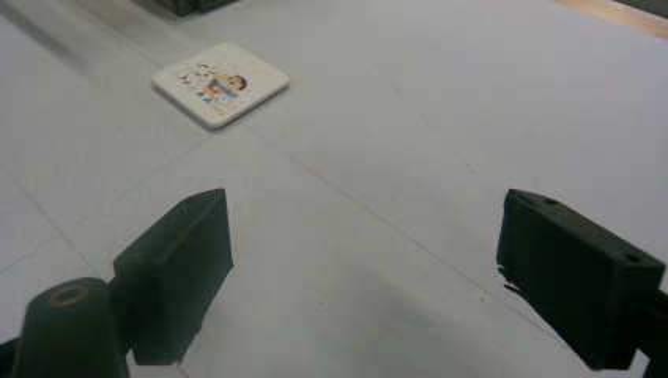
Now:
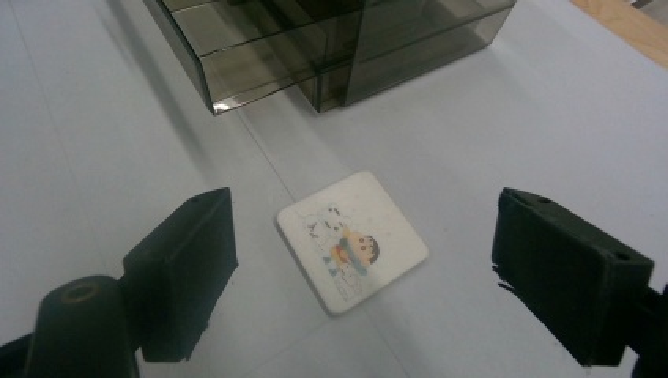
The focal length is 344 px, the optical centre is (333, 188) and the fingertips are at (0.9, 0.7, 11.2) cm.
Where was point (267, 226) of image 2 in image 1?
[144, 89]
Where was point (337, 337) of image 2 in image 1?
[221, 146]
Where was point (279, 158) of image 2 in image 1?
[149, 49]
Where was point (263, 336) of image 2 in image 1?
[152, 155]
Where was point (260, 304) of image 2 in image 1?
[146, 136]
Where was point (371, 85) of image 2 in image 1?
out of view
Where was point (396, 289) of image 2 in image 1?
[268, 107]
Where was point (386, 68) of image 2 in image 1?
out of view
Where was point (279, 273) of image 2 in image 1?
[160, 113]
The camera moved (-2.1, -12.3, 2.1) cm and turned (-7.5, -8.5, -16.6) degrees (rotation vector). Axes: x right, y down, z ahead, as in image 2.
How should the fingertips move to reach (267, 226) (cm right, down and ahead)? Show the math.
Same point in image 1: (144, 89)
Lens distortion: small
Without the rotation = (144, 89) rotated by (7.5, 8.5, 16.6) degrees = (238, 3)
Disparity in y = 3 - 226 = -223 px
Pixels from centre = 3 - 188 = -185 px
Depth = (focal length · move down - pixels from centre · move ahead) / disparity = (344 · (-12.3) - (-185) · 2.1) / (-223) = (-4231.2 - (-388.5)) / (-223) = -3842.7 / (-223) = 17.2 cm
Right of the camera = (x - centre x) · depth / focal length = (267 - 333) · 17.2 / 344 = -3.3 cm
Down from the camera = (y - centre y) · depth / focal length = (226 - 188) · 17.2 / 344 = 1.9 cm
Offset = (right, down, depth) - fingertips = (-3.3, 1.9, 17.2) - (0.9, 0.7, 11.2) = (-4.2, 1.2, 6.0) cm
Between the fingers? no
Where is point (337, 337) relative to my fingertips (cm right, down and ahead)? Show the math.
Same point in image 1: (221, 146)
Lens distortion: small
Without the rotation = (221, 146) rotated by (7.5, 8.5, 16.6) degrees = (295, 79)
Disparity in y = 79 - 337 = -258 px
Pixels from centre = 79 - 188 = -109 px
Depth = (focal length · move down - pixels from centre · move ahead) / disparity = (344 · (-12.3) - (-109) · 2.1) / (-258) = (-4231.2 - (-228.9)) / (-258) = -4002.3 / (-258) = 15.5 cm
Right of the camera = (x - centre x) · depth / focal length = (337 - 333) · 15.5 / 344 = 0.2 cm
Down from the camera = (y - centre y) · depth / focal length = (337 - 188) · 15.5 / 344 = 6.7 cm
Offset = (right, down, depth) - fingertips = (0.2, 6.7, 15.5) - (0.9, 0.7, 11.2) = (-0.7, 6.0, 4.3) cm
Between the fingers? no
